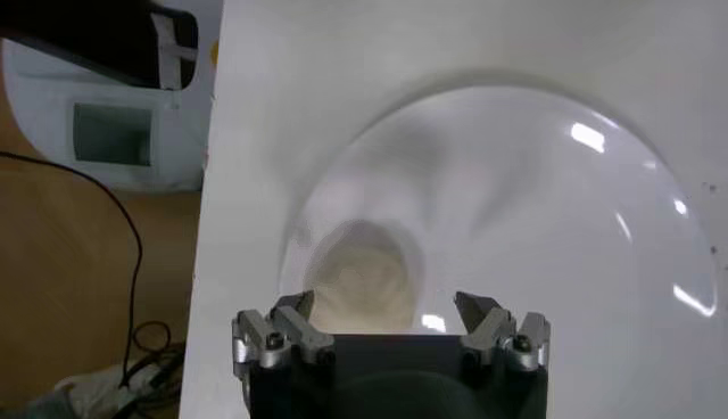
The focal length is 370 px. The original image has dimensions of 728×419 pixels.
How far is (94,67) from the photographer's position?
69.0 centimetres

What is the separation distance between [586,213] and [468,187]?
0.308 ft

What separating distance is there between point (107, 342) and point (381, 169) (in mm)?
1136

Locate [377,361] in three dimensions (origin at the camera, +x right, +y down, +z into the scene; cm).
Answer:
(0.4, 6.0, 15.0)

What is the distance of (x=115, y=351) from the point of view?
103.9 centimetres

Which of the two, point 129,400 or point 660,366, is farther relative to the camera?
point 129,400

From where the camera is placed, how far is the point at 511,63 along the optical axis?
29.3 centimetres

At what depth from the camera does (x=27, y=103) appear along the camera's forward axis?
0.80 m

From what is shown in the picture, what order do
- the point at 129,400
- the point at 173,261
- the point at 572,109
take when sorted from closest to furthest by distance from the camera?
the point at 572,109 < the point at 129,400 < the point at 173,261

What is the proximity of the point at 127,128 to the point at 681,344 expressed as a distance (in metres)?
0.95

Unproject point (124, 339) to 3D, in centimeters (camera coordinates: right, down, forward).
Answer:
(-68.7, 36.2, 104.0)

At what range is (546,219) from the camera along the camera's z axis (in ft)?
0.95

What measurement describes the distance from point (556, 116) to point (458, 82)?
0.252 ft

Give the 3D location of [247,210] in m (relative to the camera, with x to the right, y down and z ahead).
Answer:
(-0.094, -0.001, 0.289)

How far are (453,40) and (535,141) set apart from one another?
10.2cm

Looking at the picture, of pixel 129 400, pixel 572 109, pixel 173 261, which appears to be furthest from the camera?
pixel 173 261

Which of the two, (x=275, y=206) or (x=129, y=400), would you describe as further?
(x=129, y=400)

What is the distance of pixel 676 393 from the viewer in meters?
0.29

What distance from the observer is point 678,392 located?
286mm

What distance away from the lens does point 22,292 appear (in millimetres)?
1035

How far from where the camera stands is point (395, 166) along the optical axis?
0.28m

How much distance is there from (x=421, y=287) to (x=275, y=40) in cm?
22.4

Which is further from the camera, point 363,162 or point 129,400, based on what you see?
point 129,400
